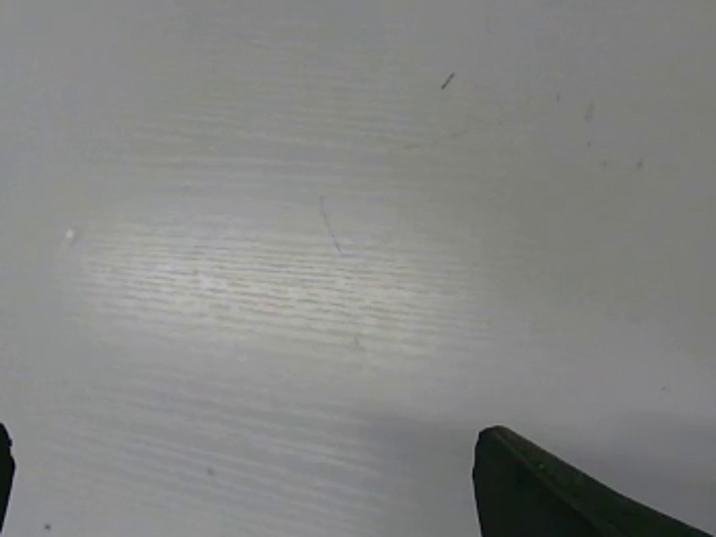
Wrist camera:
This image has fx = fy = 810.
Of pixel (x=19, y=319) and pixel (x=432, y=531), the more remote from the camera is pixel (x=19, y=319).
Of pixel (x=73, y=81) and pixel (x=551, y=170), the more remote from the camera is pixel (x=73, y=81).
Along the camera's viewing axis, pixel (x=424, y=149) is twenty-eight centimetres out.
The distance of pixel (x=5, y=263) from pixel (x=424, y=149) is about eighteen centimetres.
Looking through the camera, pixel (x=5, y=263) is about thirty-two centimetres away.
